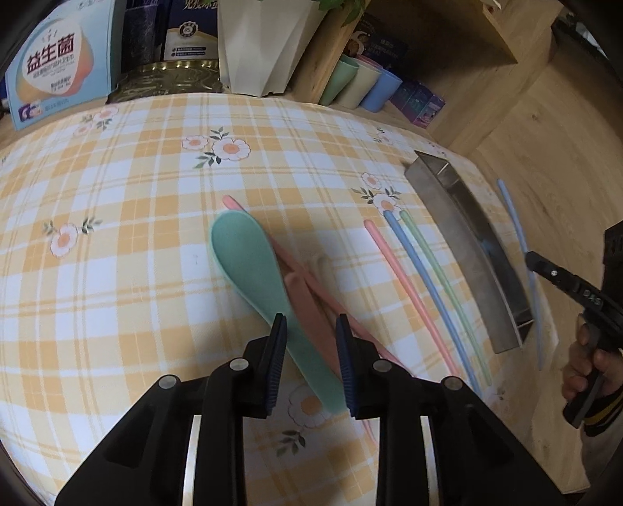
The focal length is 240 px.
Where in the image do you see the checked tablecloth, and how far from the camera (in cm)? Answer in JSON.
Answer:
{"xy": [116, 272], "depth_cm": 12.0}

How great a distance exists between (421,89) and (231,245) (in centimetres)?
65.0

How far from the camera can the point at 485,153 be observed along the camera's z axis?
51.2cm

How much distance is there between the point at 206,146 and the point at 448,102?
637mm

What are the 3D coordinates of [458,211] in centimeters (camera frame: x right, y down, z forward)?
(17.1, -5.4, 23.3)

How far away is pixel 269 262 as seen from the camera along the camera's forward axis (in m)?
0.16

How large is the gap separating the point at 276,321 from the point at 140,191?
0.15 m

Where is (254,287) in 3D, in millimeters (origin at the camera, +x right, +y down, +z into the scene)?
(-35, 18, 149)

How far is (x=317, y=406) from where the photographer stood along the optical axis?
0.422 ft

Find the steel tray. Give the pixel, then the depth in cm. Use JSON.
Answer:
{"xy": [467, 249], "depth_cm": 23.5}

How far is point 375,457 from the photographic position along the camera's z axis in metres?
0.12

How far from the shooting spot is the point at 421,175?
273 millimetres

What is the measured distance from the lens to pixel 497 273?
0.864ft

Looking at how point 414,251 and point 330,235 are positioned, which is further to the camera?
point 414,251

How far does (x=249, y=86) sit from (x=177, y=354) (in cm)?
38.1

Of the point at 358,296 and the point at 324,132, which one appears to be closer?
the point at 358,296

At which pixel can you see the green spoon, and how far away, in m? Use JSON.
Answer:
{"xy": [249, 268], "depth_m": 0.154}

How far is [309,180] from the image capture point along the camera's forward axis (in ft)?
0.73

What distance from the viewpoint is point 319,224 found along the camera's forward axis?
0.653 feet

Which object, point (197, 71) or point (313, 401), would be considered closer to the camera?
point (313, 401)
